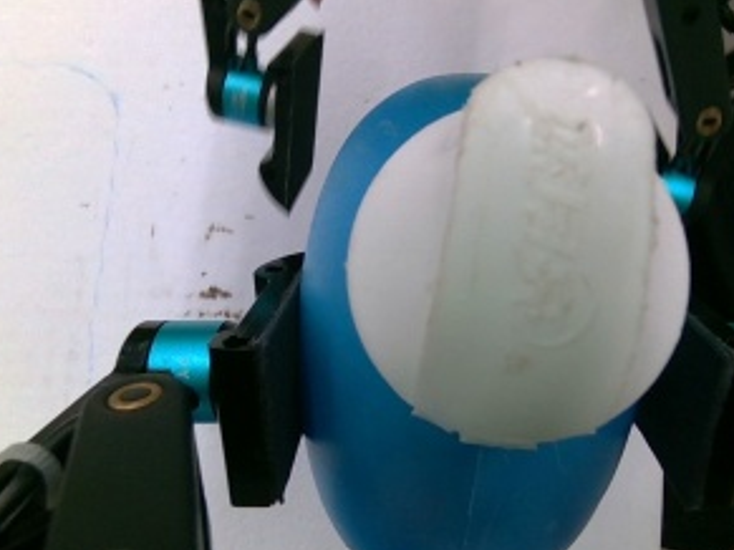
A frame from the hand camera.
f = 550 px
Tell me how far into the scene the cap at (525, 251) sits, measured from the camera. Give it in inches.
The cap at (525, 251) sits about 2.4 in away.
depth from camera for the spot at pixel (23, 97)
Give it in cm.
The depth is 31.6 cm.
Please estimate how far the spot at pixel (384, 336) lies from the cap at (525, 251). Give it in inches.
Around 0.8 in, point to point.
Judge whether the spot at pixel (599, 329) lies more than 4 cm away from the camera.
Yes
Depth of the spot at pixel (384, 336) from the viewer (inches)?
Depth: 2.8 in.
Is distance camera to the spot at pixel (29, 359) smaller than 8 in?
No
